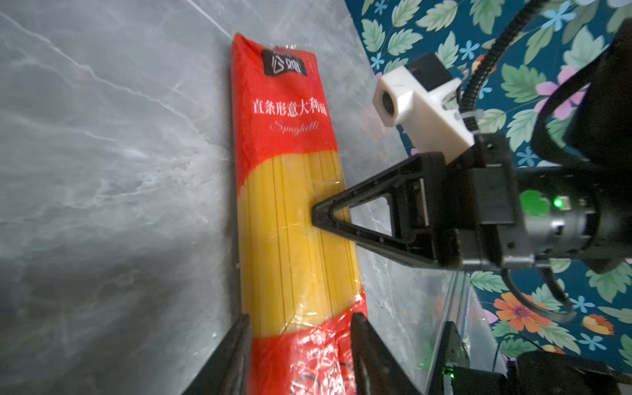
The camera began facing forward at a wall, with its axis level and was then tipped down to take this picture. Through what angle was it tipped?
40°

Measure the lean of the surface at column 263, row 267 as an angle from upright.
40°

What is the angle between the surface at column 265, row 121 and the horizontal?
23°

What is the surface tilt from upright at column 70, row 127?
90°

